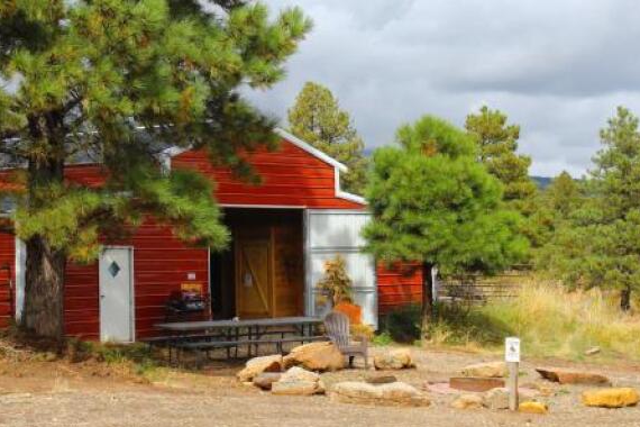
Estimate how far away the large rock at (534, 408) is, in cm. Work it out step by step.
Endpoints: (517, 406), (548, 407)
Real size ≈ 34.7 cm
Size in pixels = √((548 - 517)² + (407 - 406)²) = 31 px
Focal length ≈ 1020 px
Distance = focal length · real size / size in pixels = 1020 · 34.7 / 31 = 1141.7 cm
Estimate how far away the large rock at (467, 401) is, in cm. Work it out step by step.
Endpoints: (451, 402), (484, 402)
Real size ≈ 39.1 cm
Size in pixels = 484 - 451 = 33 px
Distance = focal length · real size / size in pixels = 1020 · 39.1 / 33 = 1208.5 cm
